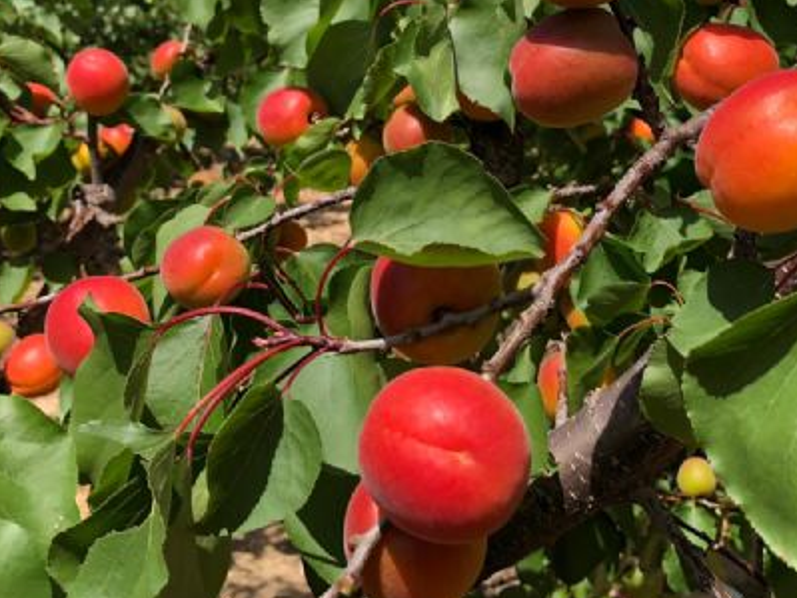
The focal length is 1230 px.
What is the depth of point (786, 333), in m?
0.315
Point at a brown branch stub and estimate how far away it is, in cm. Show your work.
Location: (586, 245)
Endpoints: (484, 375), (704, 113)
Span in pixels = sqrt((704 - 484)^2 + (375 - 113)^2) = 342 px
Actual span ≈ 11.2 cm
Depth = focal length * actual span / span in pixels = 1230 * 11.2 / 342 = 40.3 cm
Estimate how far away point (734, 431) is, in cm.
31.5
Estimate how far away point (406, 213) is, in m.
0.411
